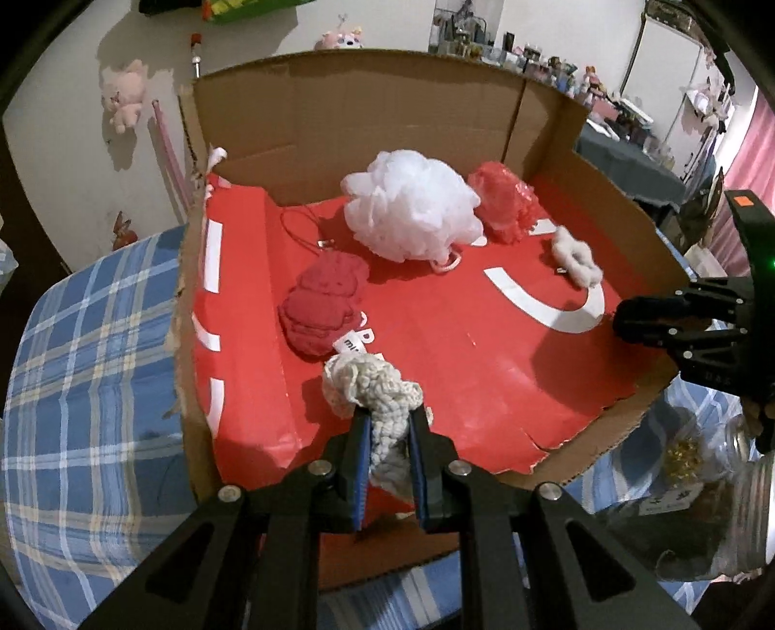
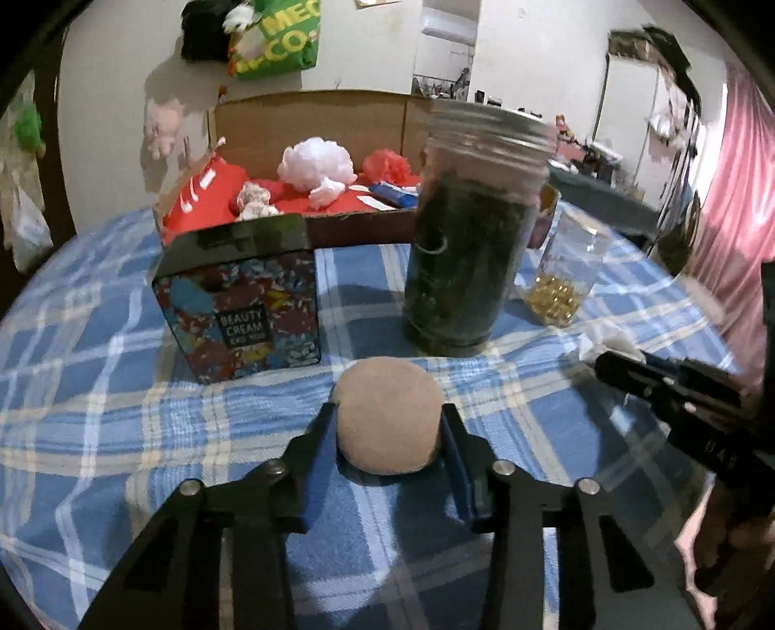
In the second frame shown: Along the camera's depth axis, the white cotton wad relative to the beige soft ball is farther.
